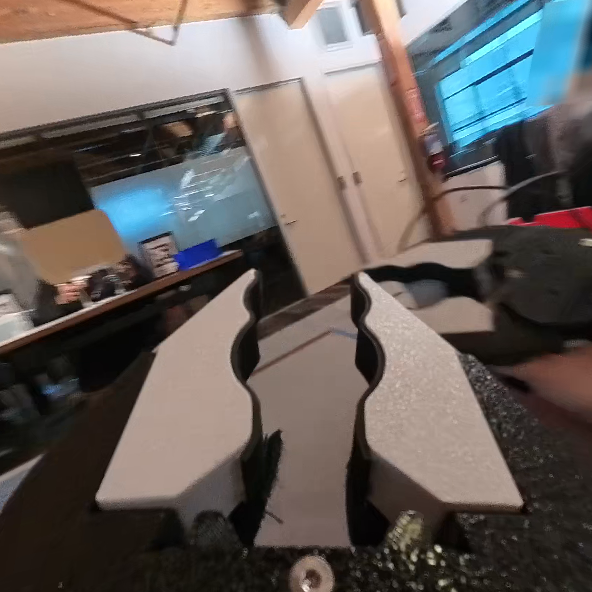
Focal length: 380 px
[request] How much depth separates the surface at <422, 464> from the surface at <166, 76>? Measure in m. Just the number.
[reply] 3.86
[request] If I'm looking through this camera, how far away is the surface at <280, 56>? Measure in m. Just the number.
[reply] 4.46
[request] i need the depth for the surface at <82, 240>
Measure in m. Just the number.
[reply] 1.64
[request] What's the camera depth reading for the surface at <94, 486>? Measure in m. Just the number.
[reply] 0.06
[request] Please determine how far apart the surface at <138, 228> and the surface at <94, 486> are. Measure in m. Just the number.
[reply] 4.14
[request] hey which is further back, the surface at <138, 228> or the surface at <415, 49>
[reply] surface at <415, 49>
